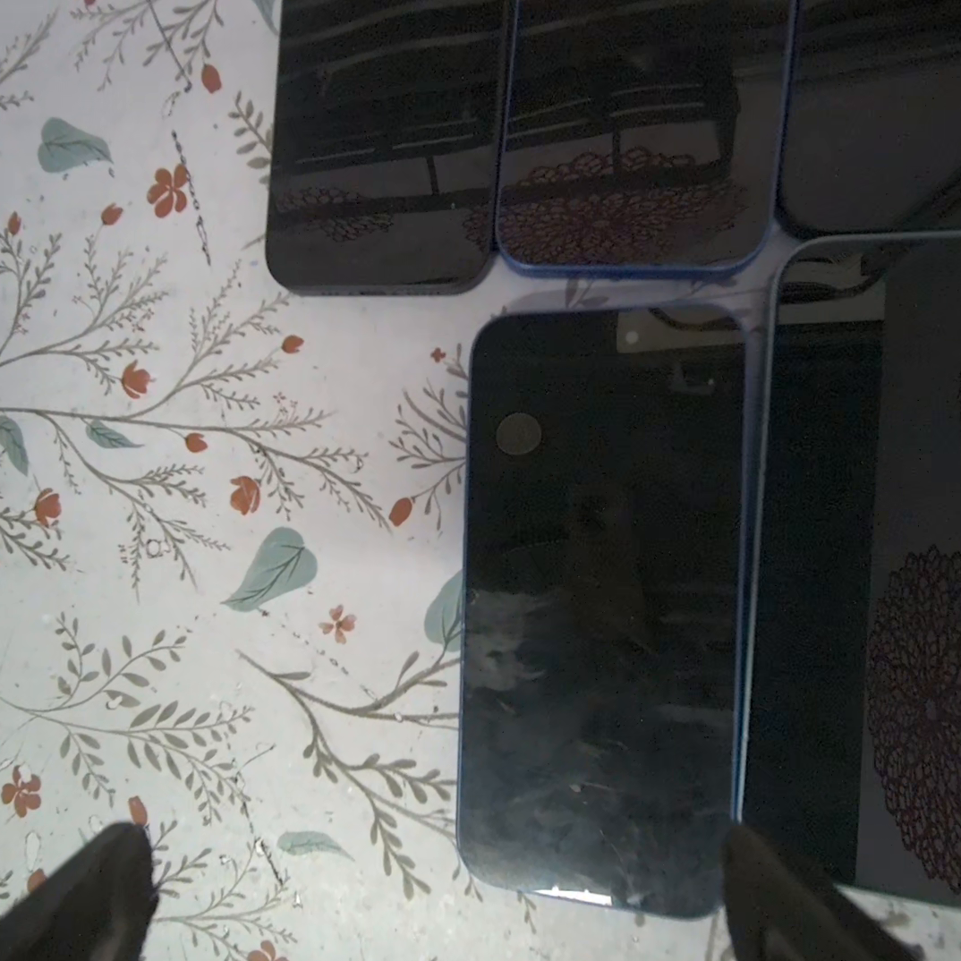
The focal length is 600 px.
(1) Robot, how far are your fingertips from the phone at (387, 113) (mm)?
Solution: 187 mm, roughly.
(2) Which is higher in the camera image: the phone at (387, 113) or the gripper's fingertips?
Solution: The phone at (387, 113) is higher in the camera image.
